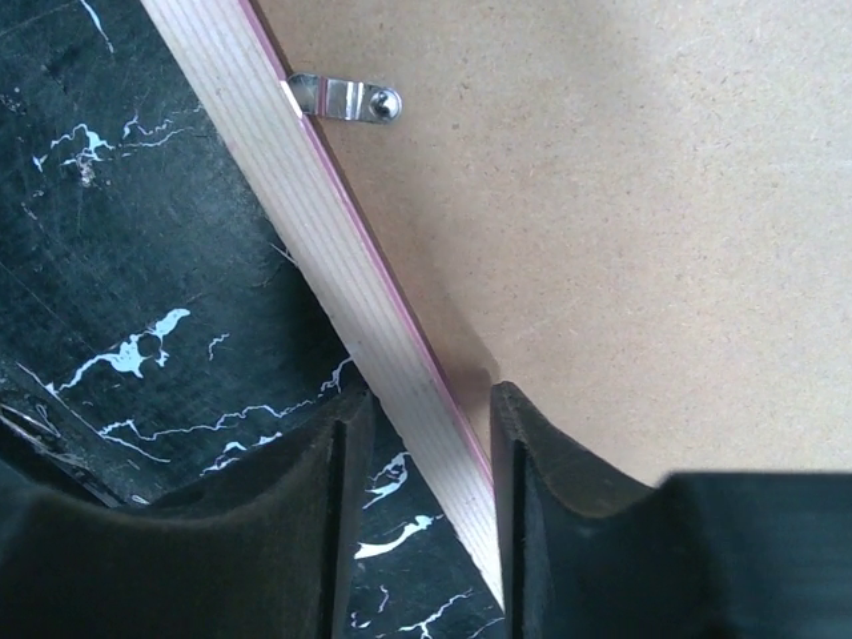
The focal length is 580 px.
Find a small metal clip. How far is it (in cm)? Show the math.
Pixel: (338, 99)
Endpoints: (291, 91), (402, 110)
Size in pixels = √((402 − 291)² + (110 − 91)²) = 113 px
True size ≈ 2.3 cm
Depth = focal length × true size / size in pixels = 580 × 2.3 / 113 = 11.8 cm
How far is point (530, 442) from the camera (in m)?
0.097
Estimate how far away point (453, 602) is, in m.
0.207
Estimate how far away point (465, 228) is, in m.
0.138
